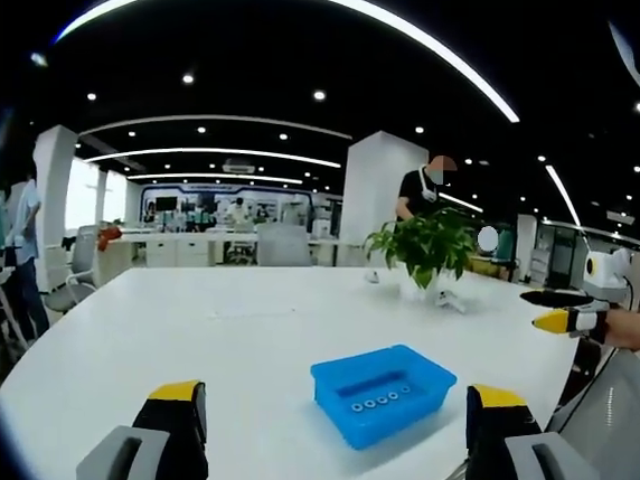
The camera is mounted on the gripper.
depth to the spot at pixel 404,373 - 32 centimetres.
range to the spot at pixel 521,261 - 408 centimetres.
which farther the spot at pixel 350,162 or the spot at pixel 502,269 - The spot at pixel 350,162.
